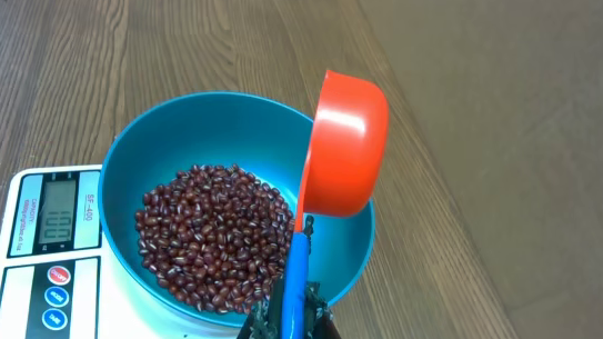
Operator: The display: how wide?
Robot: around 0.9 in
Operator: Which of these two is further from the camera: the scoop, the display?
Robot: the display
